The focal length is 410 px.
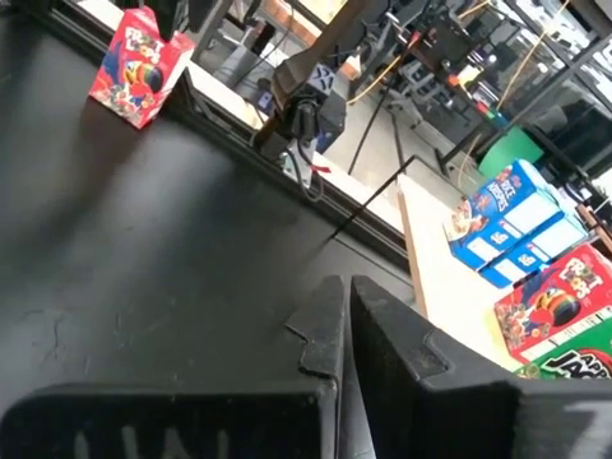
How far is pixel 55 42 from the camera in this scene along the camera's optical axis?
54.1 cm

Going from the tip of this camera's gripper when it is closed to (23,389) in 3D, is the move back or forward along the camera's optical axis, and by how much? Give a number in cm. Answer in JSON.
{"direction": "forward", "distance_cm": 16.9}

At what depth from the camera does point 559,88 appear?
4.144 meters

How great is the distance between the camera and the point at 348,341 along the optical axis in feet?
0.318

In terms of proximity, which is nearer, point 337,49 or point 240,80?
point 337,49

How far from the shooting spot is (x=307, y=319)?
0.258ft

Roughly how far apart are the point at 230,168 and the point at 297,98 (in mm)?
138

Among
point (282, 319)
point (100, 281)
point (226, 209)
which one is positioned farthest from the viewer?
point (226, 209)

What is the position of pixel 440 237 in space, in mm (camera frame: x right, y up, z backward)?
(166, -10, -509)

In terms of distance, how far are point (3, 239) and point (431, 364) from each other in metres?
0.377

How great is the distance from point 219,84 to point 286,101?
0.693 feet

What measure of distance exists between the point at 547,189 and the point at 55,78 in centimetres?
58.6

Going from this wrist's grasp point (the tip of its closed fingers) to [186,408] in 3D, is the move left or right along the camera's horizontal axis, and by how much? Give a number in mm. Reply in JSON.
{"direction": "left", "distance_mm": 23}

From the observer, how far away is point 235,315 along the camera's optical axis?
0.429 m

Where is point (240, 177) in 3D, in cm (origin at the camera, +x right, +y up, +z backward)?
(-9.4, 7.5, -60.0)

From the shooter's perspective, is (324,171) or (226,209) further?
(324,171)

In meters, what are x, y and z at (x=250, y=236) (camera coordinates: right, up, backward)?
(-0.070, -0.009, -0.527)

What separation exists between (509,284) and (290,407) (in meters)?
0.552

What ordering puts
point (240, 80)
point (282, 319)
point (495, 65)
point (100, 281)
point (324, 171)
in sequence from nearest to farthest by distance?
point (100, 281)
point (282, 319)
point (324, 171)
point (240, 80)
point (495, 65)

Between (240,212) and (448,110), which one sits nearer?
(240,212)

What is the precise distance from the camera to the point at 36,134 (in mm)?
424

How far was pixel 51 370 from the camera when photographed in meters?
0.295

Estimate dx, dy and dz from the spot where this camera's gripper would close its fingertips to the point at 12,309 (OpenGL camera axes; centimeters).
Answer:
(-22.8, -4.1, -19.6)

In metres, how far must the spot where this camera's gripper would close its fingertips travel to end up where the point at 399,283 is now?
0.597

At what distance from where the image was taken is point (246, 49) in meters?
2.606

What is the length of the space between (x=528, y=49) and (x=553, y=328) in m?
4.279

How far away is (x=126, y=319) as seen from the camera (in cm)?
35.5
